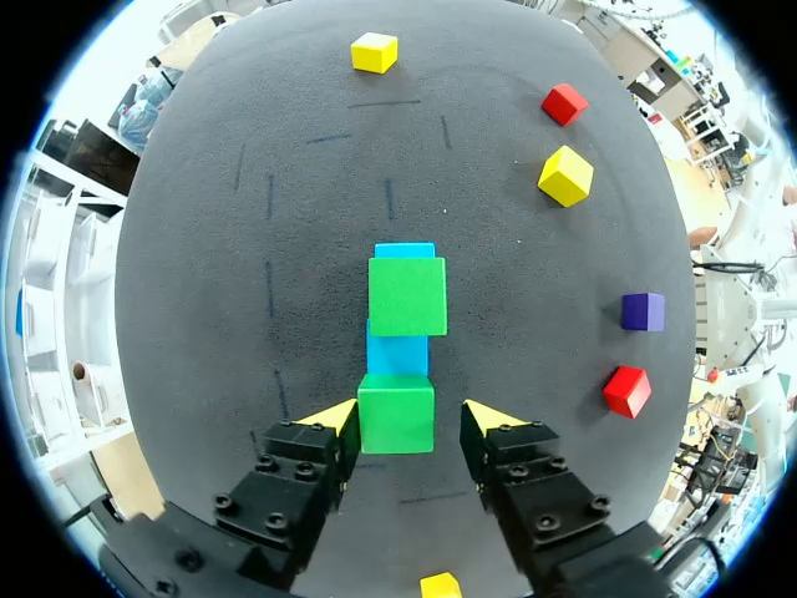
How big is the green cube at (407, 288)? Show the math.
Physical span ≈ 3.0 cm
Endpoints: (407, 258), (407, 335)
Span in pixels = 335 − 258 = 77 px
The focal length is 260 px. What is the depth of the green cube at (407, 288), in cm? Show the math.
Depth = focal length × physical span / span in pixels = 260 × 3.0 / 77 = 10.1 cm
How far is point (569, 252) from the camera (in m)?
0.17
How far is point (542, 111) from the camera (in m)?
0.17
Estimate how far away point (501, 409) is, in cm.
15.9
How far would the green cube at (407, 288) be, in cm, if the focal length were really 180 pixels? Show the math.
Depth = focal length × physical span / span in pixels = 180 × 3.0 / 77 = 7.0 cm
